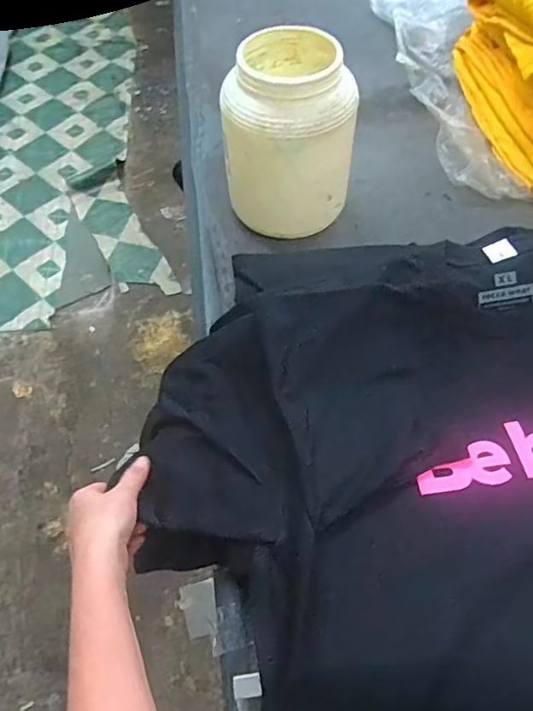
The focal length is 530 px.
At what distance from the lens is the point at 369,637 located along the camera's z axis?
42.4 centimetres

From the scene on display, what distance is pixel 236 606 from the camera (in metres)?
0.491

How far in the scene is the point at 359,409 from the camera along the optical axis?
50.2 centimetres

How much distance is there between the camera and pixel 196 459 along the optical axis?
20.22 inches

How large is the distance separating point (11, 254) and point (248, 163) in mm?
1377

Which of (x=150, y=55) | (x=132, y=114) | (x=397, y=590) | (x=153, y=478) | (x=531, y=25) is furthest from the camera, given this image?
(x=150, y=55)

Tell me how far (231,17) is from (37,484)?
117.3 cm

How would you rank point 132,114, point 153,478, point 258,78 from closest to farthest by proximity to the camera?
point 153,478
point 258,78
point 132,114

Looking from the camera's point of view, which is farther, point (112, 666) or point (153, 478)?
point (153, 478)

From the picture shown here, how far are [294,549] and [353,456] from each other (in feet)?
0.316

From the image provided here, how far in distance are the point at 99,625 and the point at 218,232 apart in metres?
0.522

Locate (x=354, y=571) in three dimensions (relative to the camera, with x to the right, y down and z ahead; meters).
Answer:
(0.073, 0.179, 0.443)

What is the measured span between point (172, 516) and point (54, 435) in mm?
1067

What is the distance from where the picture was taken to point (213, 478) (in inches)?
19.67

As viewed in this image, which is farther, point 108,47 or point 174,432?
point 108,47

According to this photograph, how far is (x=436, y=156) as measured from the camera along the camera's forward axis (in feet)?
2.646

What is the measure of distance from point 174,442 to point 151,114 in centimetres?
189.2

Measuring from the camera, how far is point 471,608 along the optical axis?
0.438 m

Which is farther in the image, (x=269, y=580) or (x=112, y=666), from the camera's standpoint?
(x=269, y=580)

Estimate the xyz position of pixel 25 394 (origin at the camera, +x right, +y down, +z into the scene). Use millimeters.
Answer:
(-675, 109, 1494)

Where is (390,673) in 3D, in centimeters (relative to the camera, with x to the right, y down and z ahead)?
(9.7, 24.7, 41.5)

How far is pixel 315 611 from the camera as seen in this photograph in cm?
43.3

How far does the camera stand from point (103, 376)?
5.005 feet
